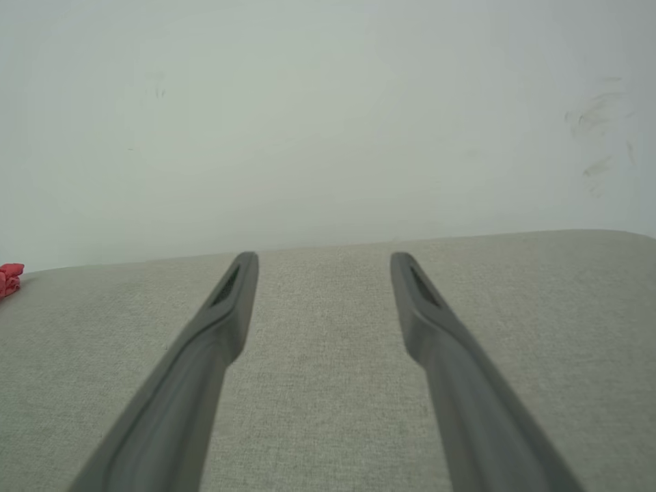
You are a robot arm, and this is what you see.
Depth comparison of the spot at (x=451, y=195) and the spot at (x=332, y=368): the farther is the spot at (x=451, y=195).
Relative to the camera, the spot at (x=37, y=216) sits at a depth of 74 centimetres.
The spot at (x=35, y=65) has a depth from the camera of 59 centimetres.
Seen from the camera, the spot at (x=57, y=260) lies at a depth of 80 centimetres.
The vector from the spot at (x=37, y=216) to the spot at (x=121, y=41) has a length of 47 centimetres.
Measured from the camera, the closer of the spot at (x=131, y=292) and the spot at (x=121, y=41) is the spot at (x=131, y=292).
